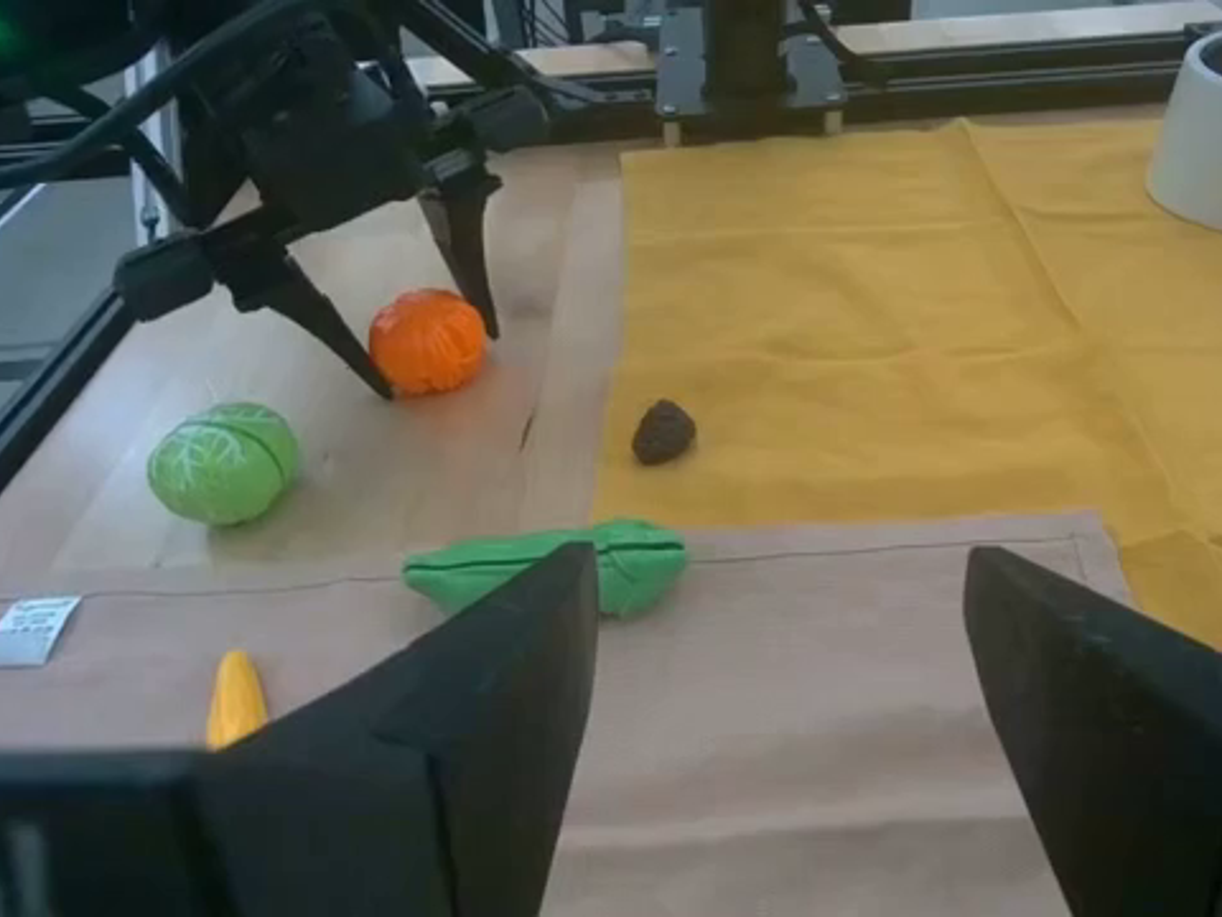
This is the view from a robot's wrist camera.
Question: Please report the distance between the lens and the green cabbage. Report lengths in inches.
Answer: I'd estimate 12.3 in.

Question: Hey, how wide's the green cabbage (inches)?
Answer: Something like 2.0 in.

